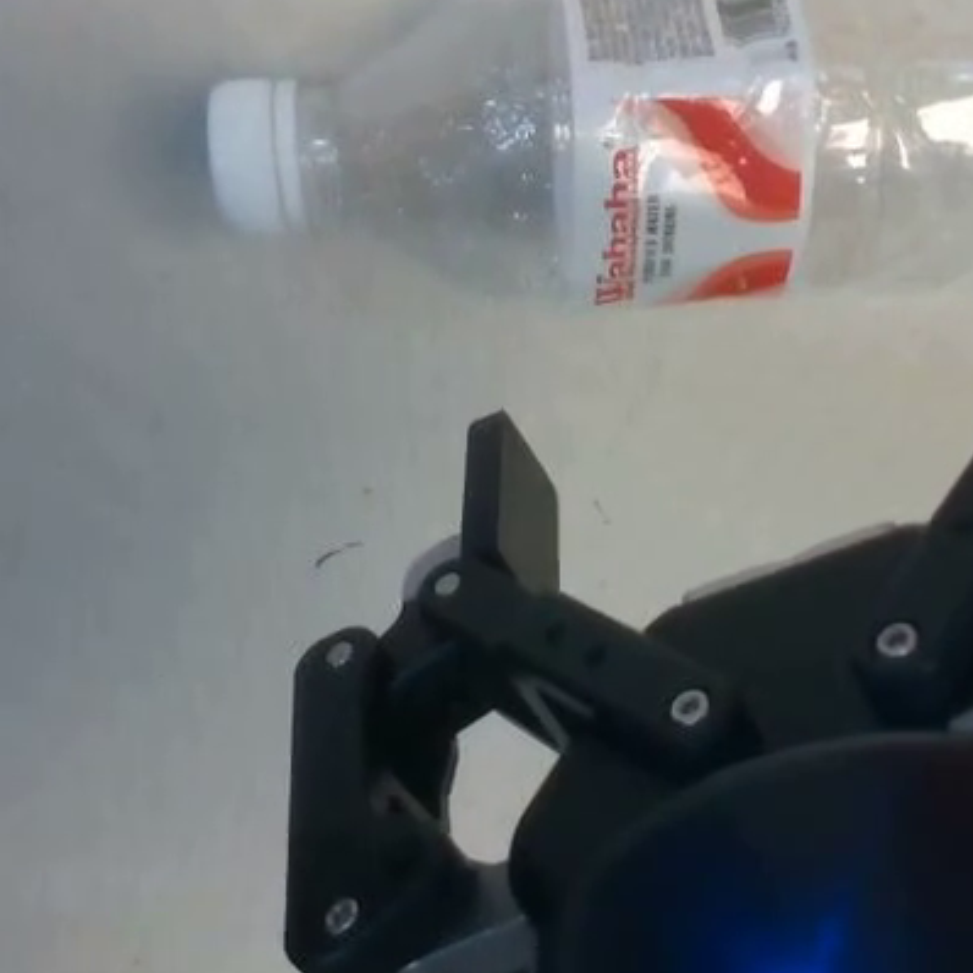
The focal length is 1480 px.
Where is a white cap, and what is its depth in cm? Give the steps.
Pixel: (255, 167)
Edge pixels: (250, 78), (261, 232)
Size in pixels = sqrt((261 - 250)**2 + (232 - 78)**2) = 154 px
Physical size ~ 3.1 cm
Distance = focal length * physical size / size in pixels = 1480 * 3.1 / 154 = 29.8 cm
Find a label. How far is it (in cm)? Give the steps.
Pixel: (690, 57)
Edge pixels: (576, 137), (815, 133)
Size in pixels = sqrt((815 - 576)**2 + (137 - 133)**2) = 239 px
Physical size ~ 4.7 cm
Distance = focal length * physical size / size in pixels = 1480 * 4.7 / 239 = 29.1 cm
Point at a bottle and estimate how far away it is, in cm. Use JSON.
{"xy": [605, 135], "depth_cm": 29.0}
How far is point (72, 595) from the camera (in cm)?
43.2
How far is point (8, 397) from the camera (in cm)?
38.6
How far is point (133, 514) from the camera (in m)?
0.41
